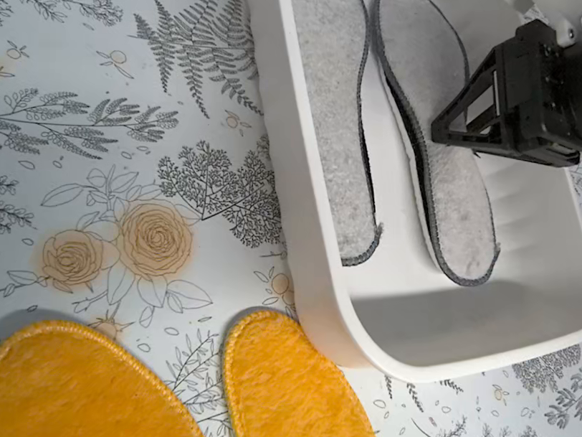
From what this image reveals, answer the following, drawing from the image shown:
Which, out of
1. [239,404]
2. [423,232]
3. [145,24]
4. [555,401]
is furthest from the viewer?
[555,401]

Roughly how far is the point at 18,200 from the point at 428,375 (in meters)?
0.22

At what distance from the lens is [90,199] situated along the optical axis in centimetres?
25.9

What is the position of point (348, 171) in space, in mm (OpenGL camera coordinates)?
(40, 29, -324)

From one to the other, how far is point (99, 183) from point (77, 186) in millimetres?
11

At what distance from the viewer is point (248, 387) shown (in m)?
0.27

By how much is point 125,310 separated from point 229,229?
7.3 cm

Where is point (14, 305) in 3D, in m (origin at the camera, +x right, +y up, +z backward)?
(-0.126, -0.038, -0.230)

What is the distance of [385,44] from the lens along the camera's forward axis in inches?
15.34

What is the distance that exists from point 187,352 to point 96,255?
0.07 meters

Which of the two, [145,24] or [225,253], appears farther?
[145,24]

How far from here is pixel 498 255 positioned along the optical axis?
1.300 ft

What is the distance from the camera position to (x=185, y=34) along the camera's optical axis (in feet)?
1.05

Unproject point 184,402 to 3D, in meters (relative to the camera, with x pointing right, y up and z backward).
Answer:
(-0.055, -0.090, -0.255)

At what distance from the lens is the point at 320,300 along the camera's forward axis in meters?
0.25

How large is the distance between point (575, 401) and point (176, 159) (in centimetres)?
38.5

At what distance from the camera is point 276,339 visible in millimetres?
281

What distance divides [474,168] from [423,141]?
0.06 m

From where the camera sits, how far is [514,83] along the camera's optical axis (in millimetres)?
280

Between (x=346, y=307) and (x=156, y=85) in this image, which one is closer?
(x=346, y=307)

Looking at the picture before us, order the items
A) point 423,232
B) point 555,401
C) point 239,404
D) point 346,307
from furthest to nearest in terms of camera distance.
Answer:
point 555,401 > point 423,232 > point 239,404 > point 346,307

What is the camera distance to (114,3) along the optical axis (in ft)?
0.99

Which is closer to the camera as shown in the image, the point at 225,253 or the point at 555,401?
the point at 225,253
